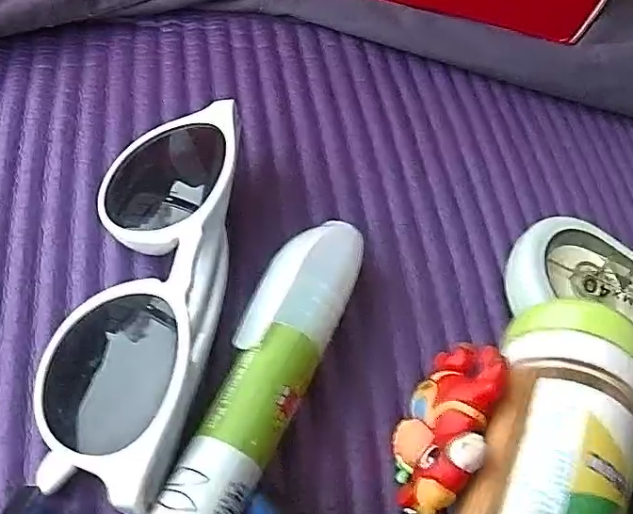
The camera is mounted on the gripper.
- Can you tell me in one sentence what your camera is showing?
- White-framed sunglasses, a thick green-and-white marker, a small red figurine, a jar with a green lid and a pale rounded object with a clear window are lying on ribbed purple fabric.
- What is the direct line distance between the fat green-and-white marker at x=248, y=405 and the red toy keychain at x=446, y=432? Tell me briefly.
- Around 4.8 centimeters, point to point.
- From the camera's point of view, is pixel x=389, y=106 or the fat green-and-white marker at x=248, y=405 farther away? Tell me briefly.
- Looks like pixel x=389, y=106.
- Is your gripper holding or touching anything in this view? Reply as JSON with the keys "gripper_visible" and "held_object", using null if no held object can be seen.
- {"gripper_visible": false, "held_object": null}
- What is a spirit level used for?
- It is used to check whether a surface is perfectly horizontal or vertical.
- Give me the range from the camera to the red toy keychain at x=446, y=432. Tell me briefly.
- It's 16.3 centimeters away.
